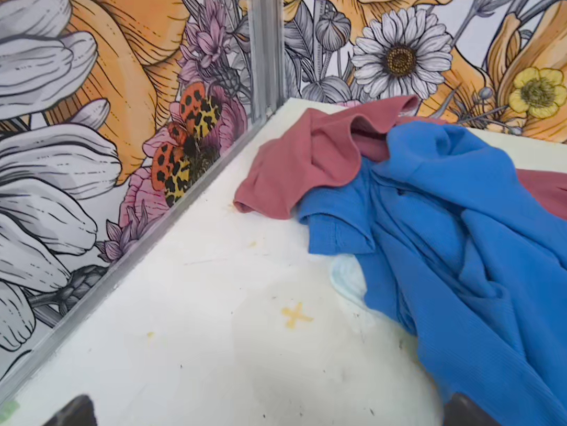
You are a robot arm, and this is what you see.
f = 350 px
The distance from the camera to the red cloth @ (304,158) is thirty-three centimetres.
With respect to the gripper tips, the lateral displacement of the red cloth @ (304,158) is three centimetres right.
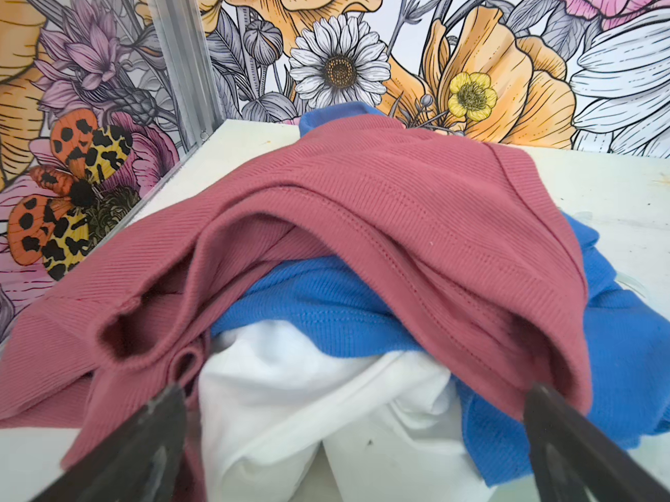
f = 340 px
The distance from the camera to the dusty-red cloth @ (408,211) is fourteen centimetres.
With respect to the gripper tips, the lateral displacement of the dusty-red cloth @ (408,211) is two centimetres right.
